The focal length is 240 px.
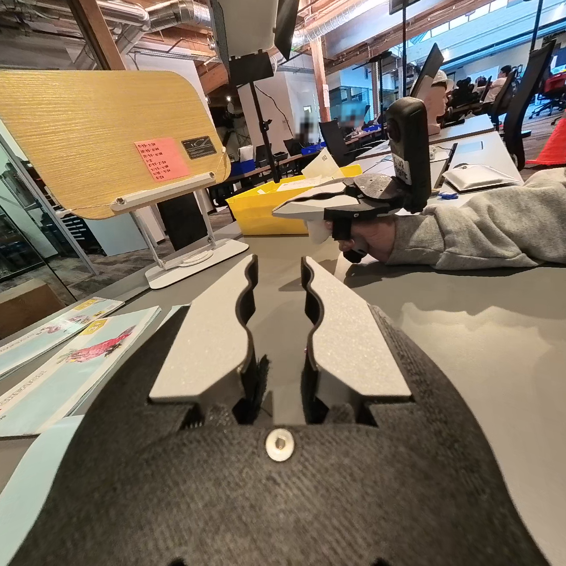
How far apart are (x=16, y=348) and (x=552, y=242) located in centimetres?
74.2

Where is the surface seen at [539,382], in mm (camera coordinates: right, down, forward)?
(173, 67, 161)

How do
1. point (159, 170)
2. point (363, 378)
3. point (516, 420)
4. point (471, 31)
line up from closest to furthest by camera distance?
1. point (363, 378)
2. point (516, 420)
3. point (159, 170)
4. point (471, 31)

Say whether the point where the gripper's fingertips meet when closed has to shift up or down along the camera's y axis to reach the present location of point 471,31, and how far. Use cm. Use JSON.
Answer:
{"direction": "up", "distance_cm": 497.2}

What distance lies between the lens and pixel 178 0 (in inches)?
120.59

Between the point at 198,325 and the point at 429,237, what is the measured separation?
0.304 m

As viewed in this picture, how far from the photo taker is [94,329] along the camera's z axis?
37.6 centimetres

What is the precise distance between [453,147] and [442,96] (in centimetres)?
81.5

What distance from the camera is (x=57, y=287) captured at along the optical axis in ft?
10.884

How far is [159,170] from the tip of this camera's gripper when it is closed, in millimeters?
454

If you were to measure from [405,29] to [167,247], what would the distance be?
371.9 cm

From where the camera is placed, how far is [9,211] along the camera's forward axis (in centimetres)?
392.4

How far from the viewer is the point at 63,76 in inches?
15.40

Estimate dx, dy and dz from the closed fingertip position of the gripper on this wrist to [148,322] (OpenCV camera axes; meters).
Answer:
(-0.201, 0.075, 0.204)

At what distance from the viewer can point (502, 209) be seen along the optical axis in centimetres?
27.0

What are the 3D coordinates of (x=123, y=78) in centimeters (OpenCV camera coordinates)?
(-29.8, -38.2, 44.3)

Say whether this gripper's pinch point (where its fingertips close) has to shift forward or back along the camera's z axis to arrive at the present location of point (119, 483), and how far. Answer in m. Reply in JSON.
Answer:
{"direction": "back", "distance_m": 0.107}

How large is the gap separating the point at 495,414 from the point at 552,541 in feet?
0.188

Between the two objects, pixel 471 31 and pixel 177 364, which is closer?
pixel 177 364

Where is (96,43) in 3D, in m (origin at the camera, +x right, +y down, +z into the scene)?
(-1.705, -2.193, 2.172)

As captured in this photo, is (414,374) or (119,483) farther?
(414,374)

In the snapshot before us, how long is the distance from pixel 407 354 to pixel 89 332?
0.460m

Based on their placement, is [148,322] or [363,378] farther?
[148,322]

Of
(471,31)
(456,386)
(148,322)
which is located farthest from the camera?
(471,31)

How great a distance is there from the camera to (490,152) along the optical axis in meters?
0.866

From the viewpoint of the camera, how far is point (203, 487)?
44 millimetres

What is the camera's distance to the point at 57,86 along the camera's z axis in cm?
38.6
